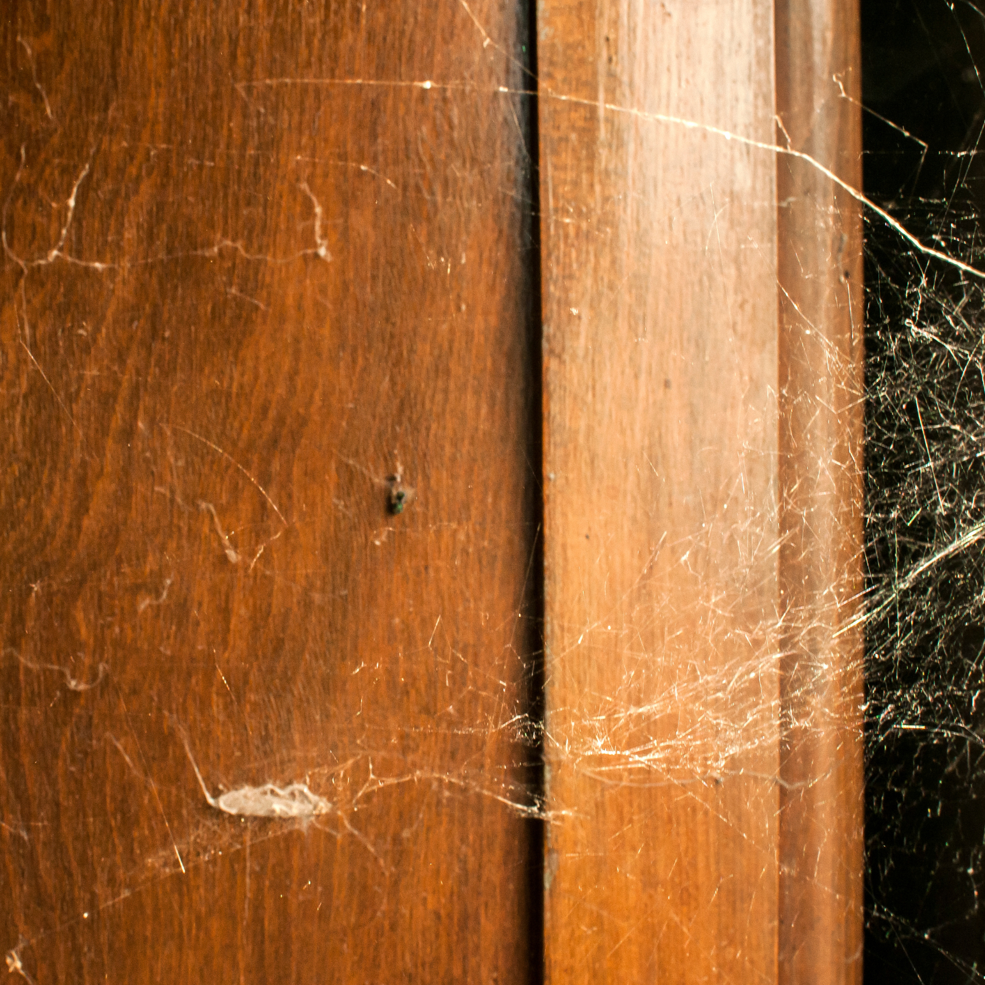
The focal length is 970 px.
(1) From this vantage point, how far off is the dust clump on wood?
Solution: 198mm
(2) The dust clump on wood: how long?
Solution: 27mm
